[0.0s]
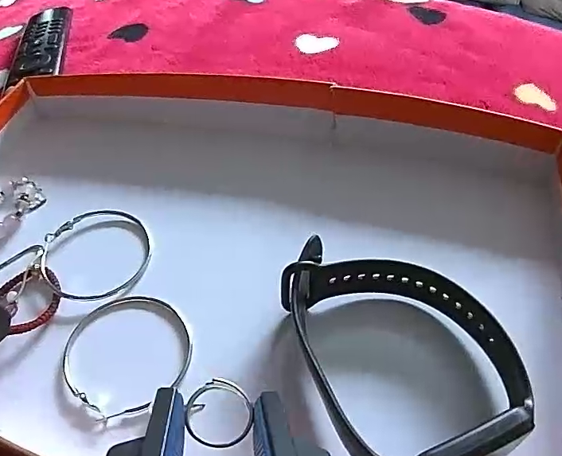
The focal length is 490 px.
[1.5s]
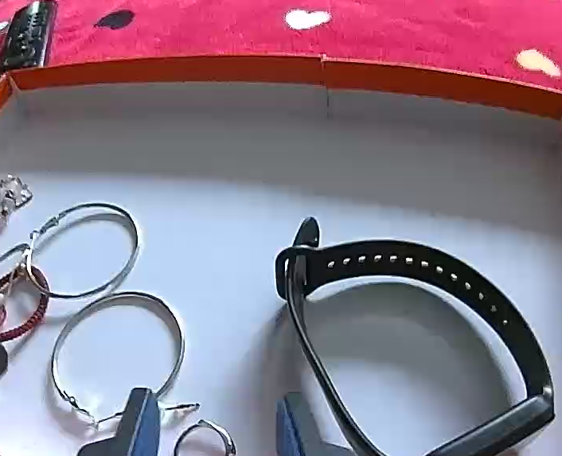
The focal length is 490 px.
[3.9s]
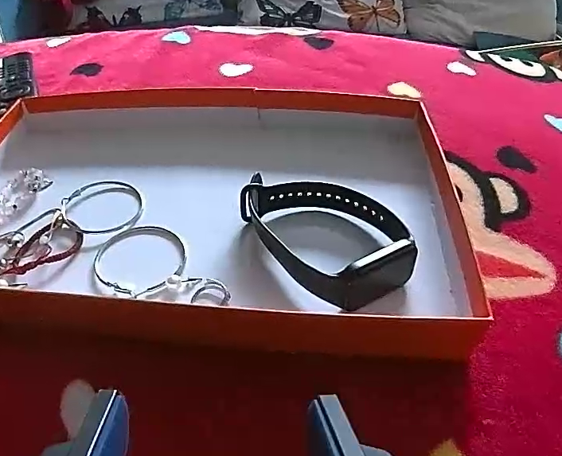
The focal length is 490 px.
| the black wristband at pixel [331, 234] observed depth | 26.6 cm |
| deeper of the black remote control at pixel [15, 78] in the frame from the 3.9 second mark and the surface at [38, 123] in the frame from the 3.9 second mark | The black remote control at pixel [15, 78] in the frame from the 3.9 second mark |
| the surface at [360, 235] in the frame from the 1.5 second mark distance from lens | 18.2 cm |
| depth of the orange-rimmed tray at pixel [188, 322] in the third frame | 19.8 cm |
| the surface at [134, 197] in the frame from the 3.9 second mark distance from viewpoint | 28.6 cm |
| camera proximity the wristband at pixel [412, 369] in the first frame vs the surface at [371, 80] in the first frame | The wristband at pixel [412, 369] in the first frame |
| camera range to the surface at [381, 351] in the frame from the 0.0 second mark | 16.6 cm |
